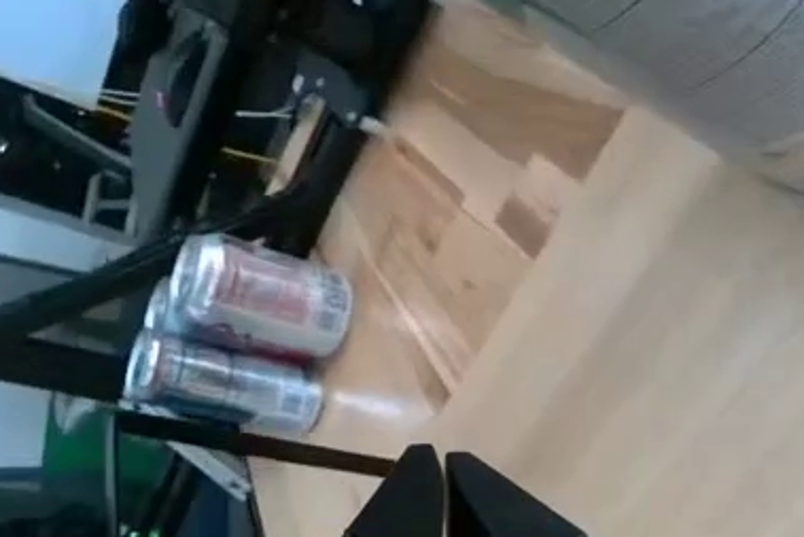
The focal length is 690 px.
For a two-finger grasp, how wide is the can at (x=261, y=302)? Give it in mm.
73
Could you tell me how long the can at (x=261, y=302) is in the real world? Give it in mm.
127
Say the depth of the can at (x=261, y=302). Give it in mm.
471
